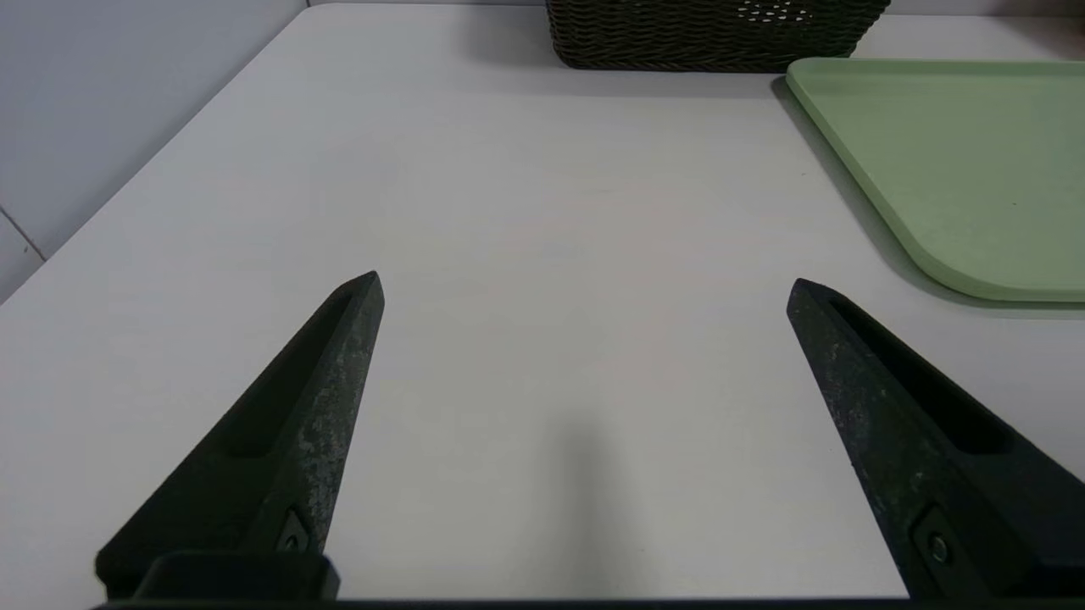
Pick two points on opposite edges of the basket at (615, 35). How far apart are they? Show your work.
Actual size ≈ 23.5 cm
Edges: (551, 36), (861, 36)
Size in the image = 861 - 551 = 310 px
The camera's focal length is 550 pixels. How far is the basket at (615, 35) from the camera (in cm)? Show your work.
Distance from the camera = focal length × actual size / size in the image = 550 × 23.5 / 310 = 41.7 cm
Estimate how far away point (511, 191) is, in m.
0.316
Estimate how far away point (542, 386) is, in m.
0.217
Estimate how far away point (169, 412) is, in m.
0.207
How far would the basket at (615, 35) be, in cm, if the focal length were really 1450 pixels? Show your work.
Distance from the camera = focal length × actual size / size in the image = 1450 × 23.5 / 310 = 109.9 cm
